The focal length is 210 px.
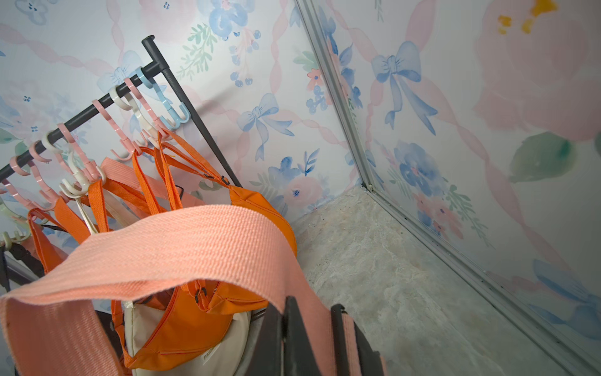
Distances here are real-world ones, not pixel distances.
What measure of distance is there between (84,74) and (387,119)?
801 millimetres

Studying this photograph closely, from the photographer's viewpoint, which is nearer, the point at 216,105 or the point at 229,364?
the point at 229,364

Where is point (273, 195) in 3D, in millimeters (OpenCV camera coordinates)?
(-52, 26, 790)

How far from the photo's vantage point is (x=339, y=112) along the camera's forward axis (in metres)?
0.69

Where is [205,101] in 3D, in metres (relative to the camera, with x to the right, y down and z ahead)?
(-0.247, -0.247, 0.639)

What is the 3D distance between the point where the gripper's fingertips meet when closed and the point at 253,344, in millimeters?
528

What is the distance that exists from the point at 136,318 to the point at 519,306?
733mm

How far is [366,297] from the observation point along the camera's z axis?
475 mm

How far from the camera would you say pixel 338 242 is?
634 mm

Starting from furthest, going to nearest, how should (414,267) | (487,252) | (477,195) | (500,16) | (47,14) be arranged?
(47,14) > (414,267) > (487,252) > (477,195) > (500,16)

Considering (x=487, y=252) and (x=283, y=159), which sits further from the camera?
(x=283, y=159)

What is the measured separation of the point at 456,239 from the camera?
0.48 metres

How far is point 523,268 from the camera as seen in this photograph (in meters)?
0.34

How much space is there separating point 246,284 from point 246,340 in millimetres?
543

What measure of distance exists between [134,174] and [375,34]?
560 millimetres

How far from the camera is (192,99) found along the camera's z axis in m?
0.63

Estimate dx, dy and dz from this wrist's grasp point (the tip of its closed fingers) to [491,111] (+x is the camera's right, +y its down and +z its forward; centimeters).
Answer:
(25.2, -13.9, 16.4)

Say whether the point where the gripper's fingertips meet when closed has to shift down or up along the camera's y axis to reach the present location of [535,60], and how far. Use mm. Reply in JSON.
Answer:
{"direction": "up", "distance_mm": 162}

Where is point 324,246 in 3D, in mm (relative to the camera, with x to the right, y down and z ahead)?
(115, 168, 653)

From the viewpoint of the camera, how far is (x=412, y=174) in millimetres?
513

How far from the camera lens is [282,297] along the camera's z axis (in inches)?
3.54

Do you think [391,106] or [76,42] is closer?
[391,106]

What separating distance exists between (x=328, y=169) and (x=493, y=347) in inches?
22.51

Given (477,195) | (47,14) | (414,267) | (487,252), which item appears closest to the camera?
(477,195)

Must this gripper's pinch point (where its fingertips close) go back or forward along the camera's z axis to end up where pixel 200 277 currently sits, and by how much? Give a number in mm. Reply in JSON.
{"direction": "back", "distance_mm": 17}

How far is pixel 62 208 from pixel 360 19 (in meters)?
0.71

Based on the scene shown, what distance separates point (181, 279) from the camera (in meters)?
0.08
